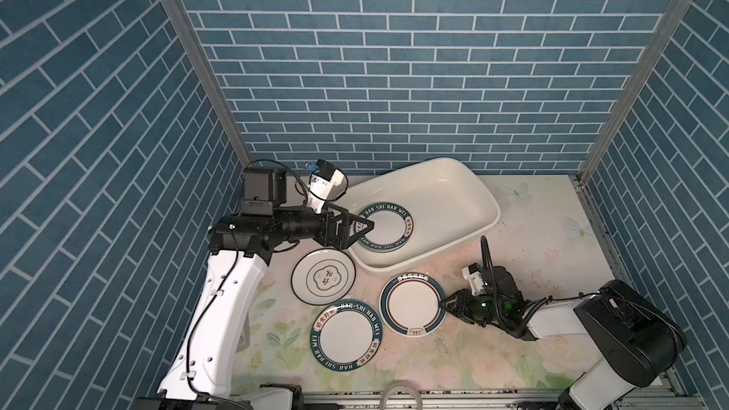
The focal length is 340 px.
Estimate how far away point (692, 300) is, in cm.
80.6
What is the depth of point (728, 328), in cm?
71.5
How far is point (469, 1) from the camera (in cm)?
82.4
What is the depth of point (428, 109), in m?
1.065
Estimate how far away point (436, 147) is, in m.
1.167
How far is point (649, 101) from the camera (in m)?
0.950
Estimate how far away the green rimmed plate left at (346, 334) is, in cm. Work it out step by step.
Real size ≈ 18.0 cm
Opposite edges: (321, 309), (371, 359)
Size in the image = sqrt((371 - 321)^2 + (359 - 309)^2) = 71 px
Distance = focal length * real size / size in the image = 340 * 18.0 / 71 = 86.2 cm
